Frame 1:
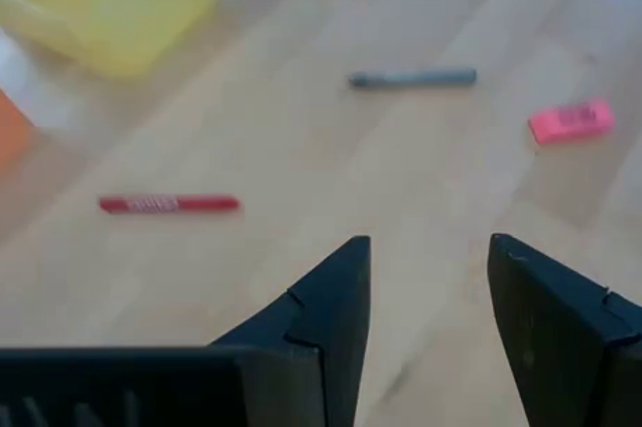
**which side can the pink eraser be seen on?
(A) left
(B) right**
(B)

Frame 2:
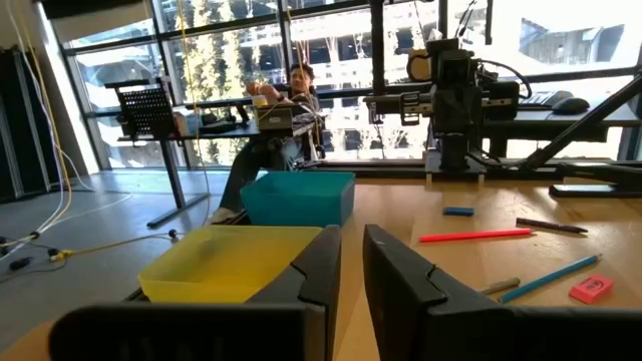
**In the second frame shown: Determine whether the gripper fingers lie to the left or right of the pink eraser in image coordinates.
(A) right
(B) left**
(B)

